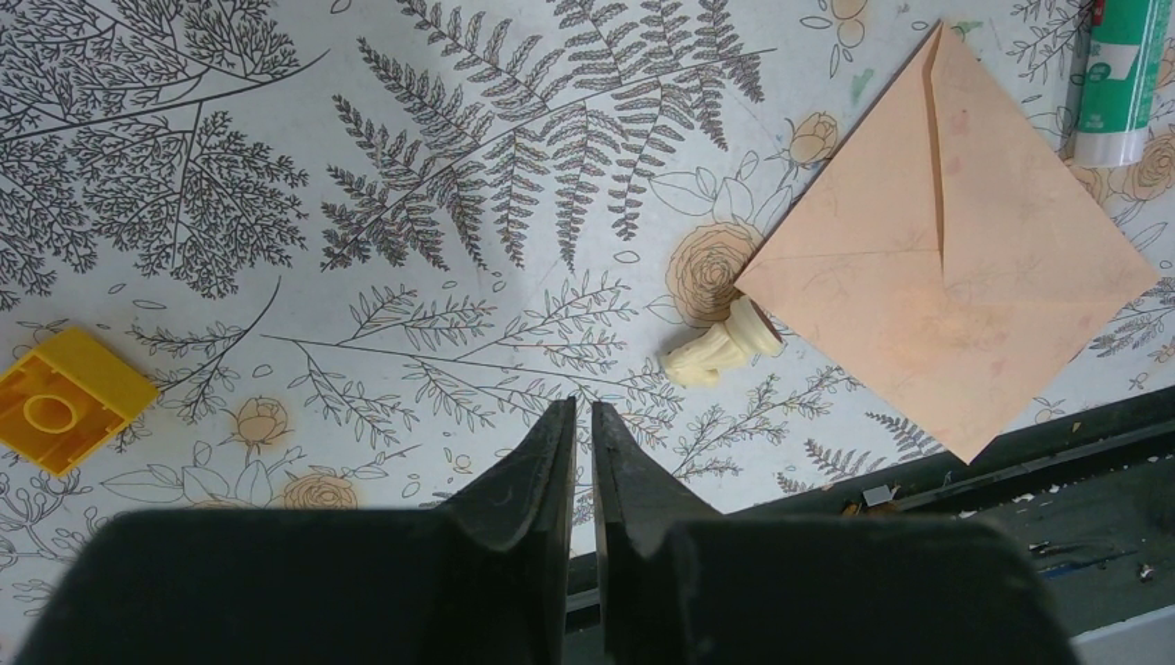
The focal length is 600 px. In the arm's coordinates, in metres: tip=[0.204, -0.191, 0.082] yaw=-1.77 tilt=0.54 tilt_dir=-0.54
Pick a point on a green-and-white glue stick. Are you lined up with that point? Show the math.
Green-and-white glue stick: at (1128, 35)
Where the gripper would land: (544, 318)
Gap right in the picture ≈ 0.196 m
Gap up in the picture ≈ 0.096 m
Picture right, in the arm's axes = (cos(yaw), sin(yaw)) = (cos(-1.77), sin(-1.77)) = (-0.198, -0.980)
Picture up, in the arm's axes = (-sin(yaw), cos(yaw)) = (0.980, -0.198)
Move = gap right × picture right + gap up × picture up = 0.196 × (-0.198, -0.980) + 0.096 × (0.980, -0.198) = (0.055, -0.211) m
Goal = tip + move = (0.204, -0.191) + (0.055, -0.211) = (0.259, -0.402) m
Length of the move = √(0.055² + (-0.211)²) = 0.218 m
Lined up (within 0.02 m)? 0.218 ≥ 0.02, so no
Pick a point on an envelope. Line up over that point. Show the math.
Envelope: at (948, 266)
Where the gripper would land: (544, 318)
Gap right in the picture ≈ 0.159 m
Gap up in the picture ≈ 0.014 m
Picture right, in the arm's axes = (cos(yaw), sin(yaw)) = (cos(-1.77), sin(-1.77)) = (-0.198, -0.980)
Picture up, in the arm's axes = (-sin(yaw), cos(yaw)) = (0.980, -0.198)
Move = gap right × picture right + gap up × picture up = 0.159 × (-0.198, -0.980) + 0.014 × (0.980, -0.198) = (-0.018, -0.159) m
Goal = tip + move = (0.204, -0.191) + (-0.018, -0.159) = (0.186, -0.350) m
Length of the move = √((-0.018)² + (-0.159)²) = 0.160 m
Already lined up (within 0.02 m)? 0.160 ≥ 0.02, so no
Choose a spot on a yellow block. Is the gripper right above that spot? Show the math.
Yellow block: at (75, 394)
Where the gripper would land: (544, 318)
Gap right in the picture ≈ -0.144 m
Gap up in the picture ≈ -0.009 m
Picture right, in the arm's axes = (cos(yaw), sin(yaw)) = (cos(-1.77), sin(-1.77)) = (-0.198, -0.980)
Picture up, in the arm's axes = (-sin(yaw), cos(yaw)) = (0.980, -0.198)
Move = gap right × picture right + gap up × picture up = -0.144 × (-0.198, -0.980) + (-0.009) × (0.980, -0.198) = (0.020, 0.143) m
Goal = tip + move = (0.204, -0.191) + (0.020, 0.143) = (0.224, -0.048) m
Length of the move = √(0.020² + 0.143²) = 0.144 m
Lined up (within 0.02 m)? 0.144 ≥ 0.02, so no
